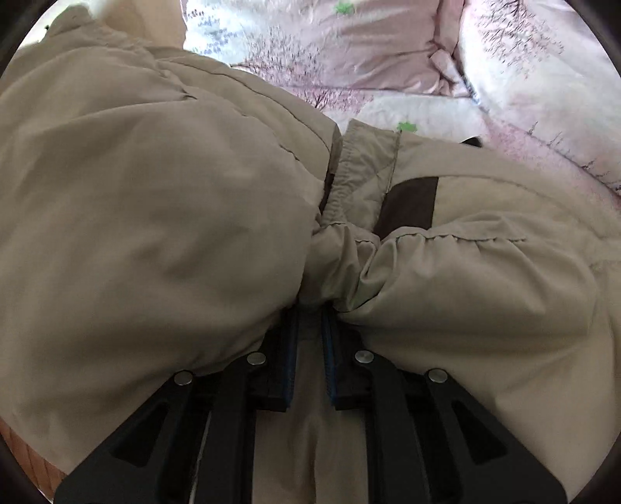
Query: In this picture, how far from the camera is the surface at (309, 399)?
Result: 9.0 cm
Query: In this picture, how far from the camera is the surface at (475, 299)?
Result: 6.8 cm
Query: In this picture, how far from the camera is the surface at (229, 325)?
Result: 7.6 cm
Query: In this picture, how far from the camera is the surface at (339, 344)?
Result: 8.5 cm
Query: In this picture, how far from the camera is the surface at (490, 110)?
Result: 19.6 cm
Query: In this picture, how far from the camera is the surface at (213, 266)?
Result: 7.3 cm
